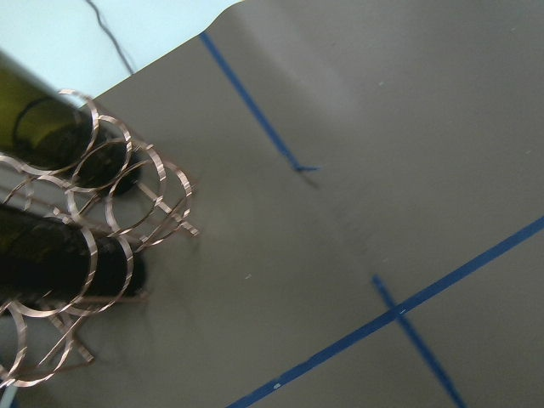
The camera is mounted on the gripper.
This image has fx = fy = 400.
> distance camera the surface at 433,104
roughly 42.1 cm
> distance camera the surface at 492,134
roughly 40.2 cm
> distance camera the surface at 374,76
roughly 44.1 cm
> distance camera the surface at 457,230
roughly 38.4 cm
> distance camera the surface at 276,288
roughly 39.8 cm
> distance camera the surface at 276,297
roughly 39.6 cm
